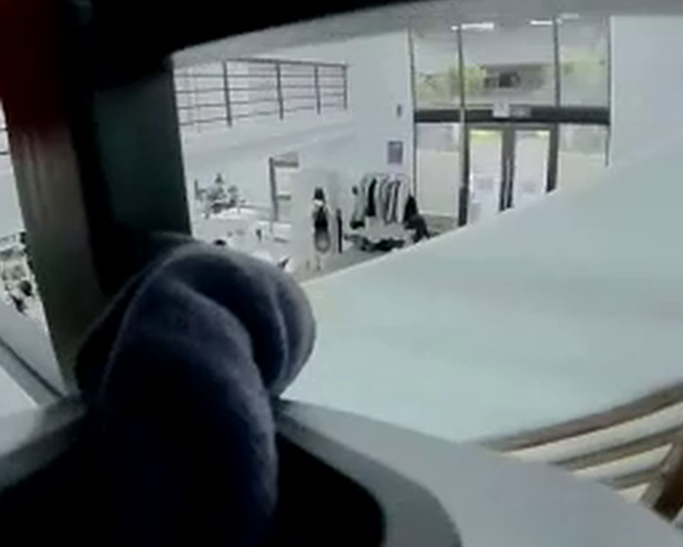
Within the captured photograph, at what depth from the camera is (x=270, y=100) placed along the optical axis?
17.710 ft

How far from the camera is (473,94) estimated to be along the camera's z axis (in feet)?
22.805

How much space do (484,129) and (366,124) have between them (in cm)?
212.3

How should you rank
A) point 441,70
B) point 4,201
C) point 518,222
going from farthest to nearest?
point 441,70 > point 4,201 > point 518,222

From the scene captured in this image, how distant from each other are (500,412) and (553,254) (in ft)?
2.303

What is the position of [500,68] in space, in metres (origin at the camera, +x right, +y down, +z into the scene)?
(2.895, -3.330, 6.608)

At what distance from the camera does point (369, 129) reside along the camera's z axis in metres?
7.620

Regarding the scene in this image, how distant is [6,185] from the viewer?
1991mm

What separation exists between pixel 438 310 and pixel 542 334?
412mm

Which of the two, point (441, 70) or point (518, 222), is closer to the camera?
point (518, 222)

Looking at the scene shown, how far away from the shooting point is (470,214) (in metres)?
7.831

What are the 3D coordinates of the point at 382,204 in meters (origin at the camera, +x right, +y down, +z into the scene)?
(0.801, -1.284, 7.817)

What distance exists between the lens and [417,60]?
7.012 metres

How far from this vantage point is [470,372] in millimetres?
1787

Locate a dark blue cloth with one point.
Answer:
(190, 396)

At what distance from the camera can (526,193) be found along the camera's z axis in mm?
7313

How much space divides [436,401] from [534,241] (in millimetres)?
818
